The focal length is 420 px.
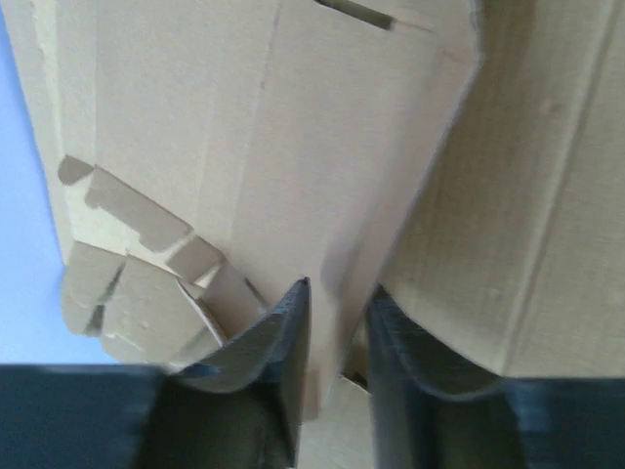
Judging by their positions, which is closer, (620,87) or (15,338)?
(620,87)

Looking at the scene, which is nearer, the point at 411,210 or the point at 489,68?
the point at 489,68

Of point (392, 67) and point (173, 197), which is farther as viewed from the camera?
point (173, 197)

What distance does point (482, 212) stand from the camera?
118mm

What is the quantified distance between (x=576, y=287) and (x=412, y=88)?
69 mm

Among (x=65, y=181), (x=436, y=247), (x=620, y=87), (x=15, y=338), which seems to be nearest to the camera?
(x=620, y=87)

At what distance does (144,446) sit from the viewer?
3.1 cm

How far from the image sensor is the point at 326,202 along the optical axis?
0.147 meters

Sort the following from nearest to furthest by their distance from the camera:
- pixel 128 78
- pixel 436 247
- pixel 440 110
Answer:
pixel 440 110 < pixel 436 247 < pixel 128 78

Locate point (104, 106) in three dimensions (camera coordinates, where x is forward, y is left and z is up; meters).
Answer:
(0.236, 0.112, 0.070)

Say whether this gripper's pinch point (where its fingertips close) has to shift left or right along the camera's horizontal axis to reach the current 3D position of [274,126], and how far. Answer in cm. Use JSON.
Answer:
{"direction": "left", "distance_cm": 2.3}

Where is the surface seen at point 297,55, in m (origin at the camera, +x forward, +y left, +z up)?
(0.141, 0.005, 0.060)

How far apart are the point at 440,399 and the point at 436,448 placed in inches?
0.60

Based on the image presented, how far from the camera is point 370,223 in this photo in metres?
0.136

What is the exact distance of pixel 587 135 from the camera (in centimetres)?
9.5

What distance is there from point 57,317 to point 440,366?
0.402 meters

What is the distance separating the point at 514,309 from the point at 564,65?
2.60 inches

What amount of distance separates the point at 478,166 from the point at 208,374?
8.8 centimetres

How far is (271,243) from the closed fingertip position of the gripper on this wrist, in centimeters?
3.9

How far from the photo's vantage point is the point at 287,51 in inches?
5.70

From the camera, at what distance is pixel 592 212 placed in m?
0.098

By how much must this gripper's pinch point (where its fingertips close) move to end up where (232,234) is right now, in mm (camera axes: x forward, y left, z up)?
(47, 45, 19)

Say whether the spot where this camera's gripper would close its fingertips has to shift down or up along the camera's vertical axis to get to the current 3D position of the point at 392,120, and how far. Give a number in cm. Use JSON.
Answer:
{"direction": "up", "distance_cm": 5.2}

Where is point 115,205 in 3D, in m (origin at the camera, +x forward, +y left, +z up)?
(0.248, 0.112, 0.016)

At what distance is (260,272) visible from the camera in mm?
185

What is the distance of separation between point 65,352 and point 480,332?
393 millimetres

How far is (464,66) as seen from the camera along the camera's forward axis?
10.5 centimetres
